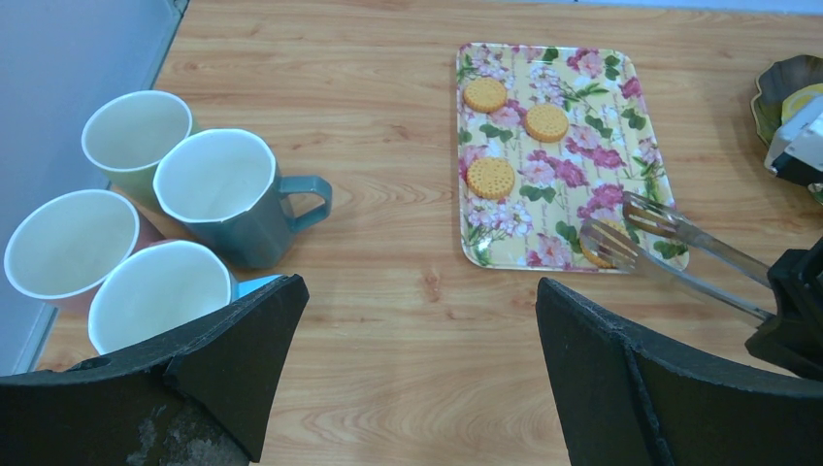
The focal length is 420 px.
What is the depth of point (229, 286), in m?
0.258
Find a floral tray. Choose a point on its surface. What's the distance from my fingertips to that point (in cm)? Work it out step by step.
Where the fingertips would meet: at (415, 286), depth ≈ 14.9 cm
Floral tray: at (576, 172), depth ≈ 43.8 cm
Forward = object depth − fingertip depth = 43.8 − 14.9 = 28.9 cm
Right of the fingertips ≈ 16.6 cm
Down from the fingertips ≈ -8.6 cm
Distance = √(forward² + right² + down²) = √(28.9² + 16.6² + (-8.6)²) = 34.4 cm
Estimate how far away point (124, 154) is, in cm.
34.9
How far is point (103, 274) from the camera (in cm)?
33.2
